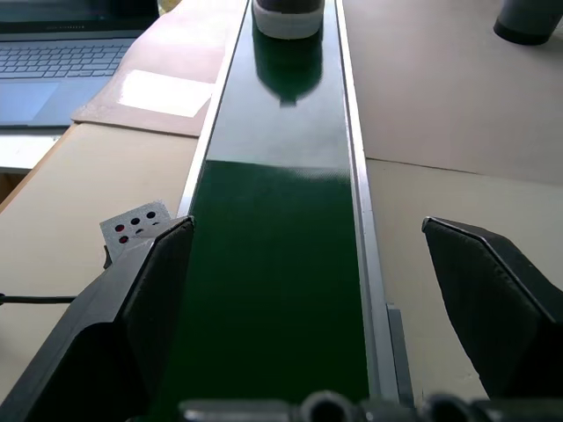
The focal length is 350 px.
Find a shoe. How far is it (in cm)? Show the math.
Position in the image: (284, 19)
Edge pixels: (255, 19), (322, 19)
Size in the image = 322 - 255 = 67 px
Physical size: about 5.4 cm
Distance = focal length * physical size / size in the image = 350 * 5.4 / 67 = 28.2 cm
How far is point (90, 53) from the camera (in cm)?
47.9
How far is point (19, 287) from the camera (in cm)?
19.8
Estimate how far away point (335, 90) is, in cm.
23.4
